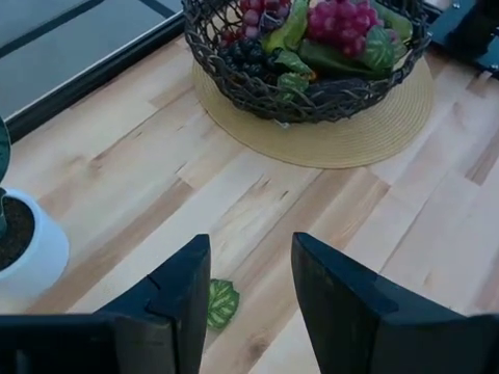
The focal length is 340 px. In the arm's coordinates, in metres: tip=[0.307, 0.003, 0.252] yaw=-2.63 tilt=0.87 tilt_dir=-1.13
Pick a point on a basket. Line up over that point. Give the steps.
Basket: pixel (335, 98)
Going straight down, the gripper lands at: (211, 340)
Offset right in the picture: about 0.133 m
Offset up in the picture: about 0.242 m
Picture right, in the arm's axes = (cos(yaw), sin(yaw)) = (cos(-2.63), sin(-2.63)) = (-0.872, -0.490)
Picture up, in the arm's axes = (-sin(yaw), cos(yaw)) = (0.490, -0.872)
Move = offset right * picture right + offset up * picture up = 0.133 * (-0.872, -0.490) + 0.242 * (0.490, -0.872) = (0.003, -0.276) m
New position = tip + move = (0.307, 0.003) + (0.003, -0.276) = (0.310, -0.273) m
Length of the move = sqrt(0.003^2 + (-0.276)^2) = 0.276 m
Lined up to begin with (within 0.02 m)? 0.276 >= 0.02, so no
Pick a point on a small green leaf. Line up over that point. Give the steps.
Small green leaf: pixel (289, 58)
Going straight down, the gripper lands at: (211, 340)
Offset right in the picture: about 0.087 m
Offset up in the picture: about 0.300 m
Picture right, in the arm's axes = (cos(yaw), sin(yaw)) = (cos(-2.63), sin(-2.63)) = (-0.872, -0.490)
Picture up, in the arm's axes = (-sin(yaw), cos(yaw)) = (0.490, -0.872)
Move = offset right * picture right + offset up * picture up = 0.087 * (-0.872, -0.490) + 0.300 * (0.490, -0.872) = (0.071, -0.304) m
New position = tip + move = (0.307, 0.003) + (0.071, -0.304) = (0.378, -0.301) m
Length of the move = sqrt(0.071^2 + (-0.304)^2) = 0.312 m
Lined up to begin with (within 0.02 m)? 0.312 >= 0.02, so no
